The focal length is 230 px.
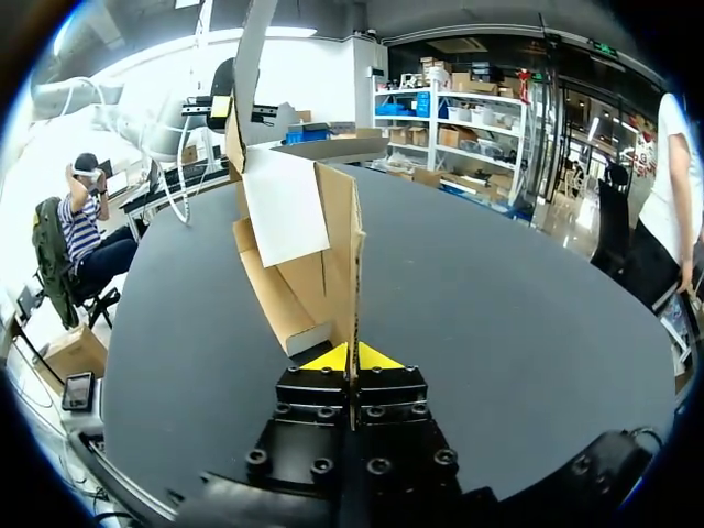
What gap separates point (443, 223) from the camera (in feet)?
1.20

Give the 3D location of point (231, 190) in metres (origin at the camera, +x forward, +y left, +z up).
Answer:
(0.588, 0.361, 0.216)

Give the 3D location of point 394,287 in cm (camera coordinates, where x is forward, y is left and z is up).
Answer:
(23.4, -4.0, -2.4)

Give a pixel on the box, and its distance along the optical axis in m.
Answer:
(298,220), 0.109 m

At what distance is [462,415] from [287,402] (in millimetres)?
119

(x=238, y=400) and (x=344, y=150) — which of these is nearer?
(x=238, y=400)

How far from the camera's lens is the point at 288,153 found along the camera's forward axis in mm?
1632

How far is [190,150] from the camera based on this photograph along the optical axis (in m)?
1.20

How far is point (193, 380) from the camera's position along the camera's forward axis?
0.13 metres

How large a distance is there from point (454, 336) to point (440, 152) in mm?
3041

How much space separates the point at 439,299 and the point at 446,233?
0.515ft

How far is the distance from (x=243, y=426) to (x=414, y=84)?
11.631 ft

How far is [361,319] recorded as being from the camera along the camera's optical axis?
0.20 meters

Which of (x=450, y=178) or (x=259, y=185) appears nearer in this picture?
(x=259, y=185)

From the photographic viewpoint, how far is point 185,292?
223 millimetres

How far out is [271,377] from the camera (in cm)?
14.7

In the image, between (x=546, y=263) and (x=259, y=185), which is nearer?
(x=259, y=185)

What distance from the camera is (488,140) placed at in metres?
2.10
